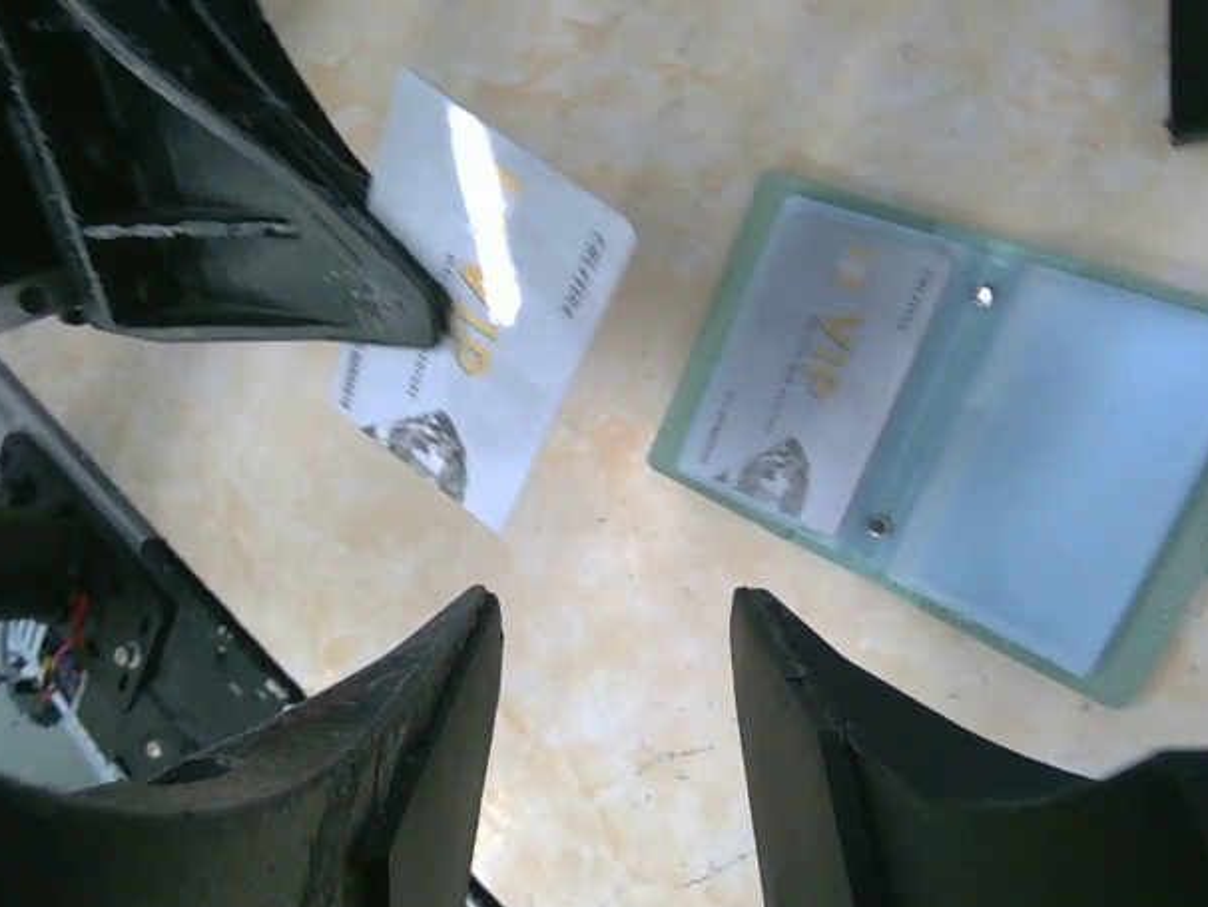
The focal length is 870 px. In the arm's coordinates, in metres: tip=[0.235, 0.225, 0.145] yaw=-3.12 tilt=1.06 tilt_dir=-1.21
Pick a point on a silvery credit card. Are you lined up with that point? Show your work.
Silvery credit card: at (850, 278)
Where the gripper would land if lowered vertically: (849, 589)
Offset right in the picture ≈ 0.007 m
Offset up in the picture ≈ 0.092 m
Picture right, in the arm's axes = (cos(yaw), sin(yaw)) = (cos(-3.12), sin(-3.12)) = (-1.000, -0.022)
Picture up, in the arm's axes = (-sin(yaw), cos(yaw)) = (0.022, -1.000)
Move = offset right · picture right + offset up · picture up = 0.007 · (-1.000, -0.022) + 0.092 · (0.022, -1.000) = (-0.005, -0.092) m
Goal = tip + move = (0.235, 0.225) + (-0.005, -0.092) = (0.230, 0.133) m
Length of the move = √((-0.005)² + (-0.092)²) = 0.092 m
Lined up (within 0.02 m)? 0.092 ≥ 0.02, so no
